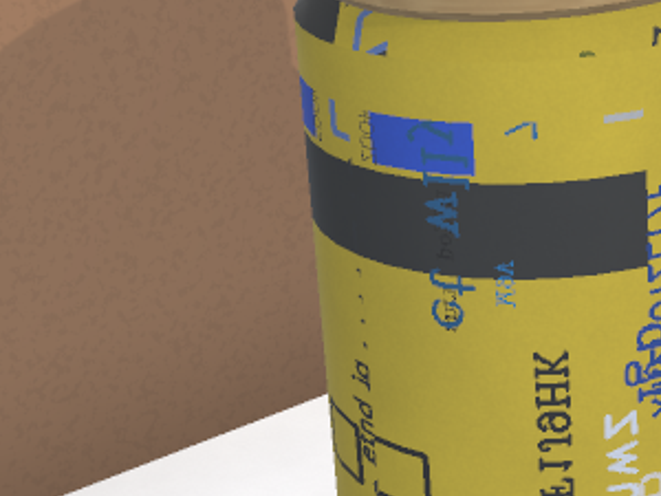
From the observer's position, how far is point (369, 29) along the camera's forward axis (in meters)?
0.348

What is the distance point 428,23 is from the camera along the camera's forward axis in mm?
342

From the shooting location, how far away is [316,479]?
0.473 m

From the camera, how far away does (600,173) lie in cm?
34.1

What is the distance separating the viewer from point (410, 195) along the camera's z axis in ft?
1.148

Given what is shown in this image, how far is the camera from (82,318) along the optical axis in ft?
1.530

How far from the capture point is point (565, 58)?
0.334m

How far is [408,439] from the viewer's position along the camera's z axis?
14.54 inches
